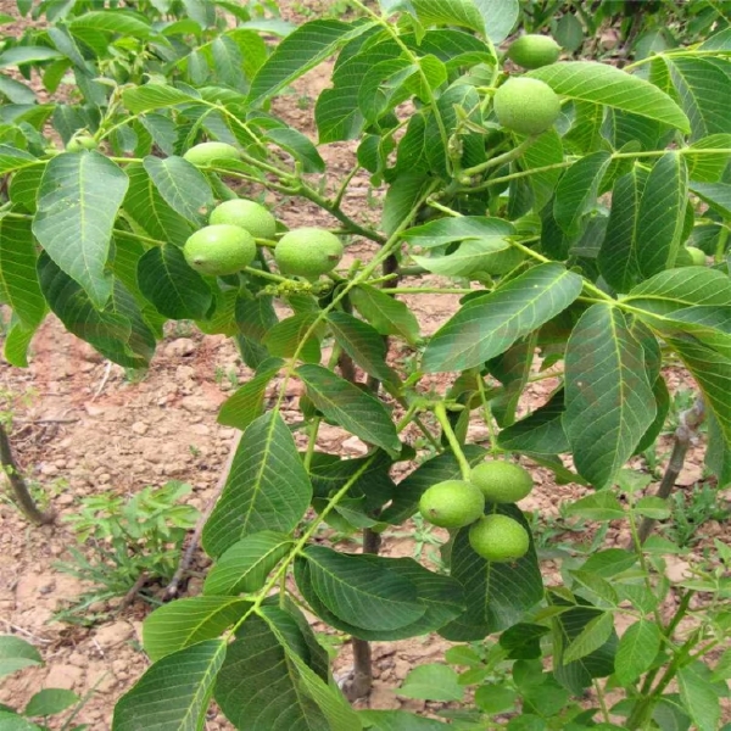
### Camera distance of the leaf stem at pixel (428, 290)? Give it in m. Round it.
0.95 m

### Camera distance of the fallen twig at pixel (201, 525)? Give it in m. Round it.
1.52 m

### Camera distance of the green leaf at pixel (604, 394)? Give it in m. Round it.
0.77 m

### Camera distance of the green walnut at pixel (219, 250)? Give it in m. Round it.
0.82 m

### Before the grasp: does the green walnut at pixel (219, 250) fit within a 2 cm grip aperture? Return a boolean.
false

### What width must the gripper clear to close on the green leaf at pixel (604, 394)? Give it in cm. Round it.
5 cm

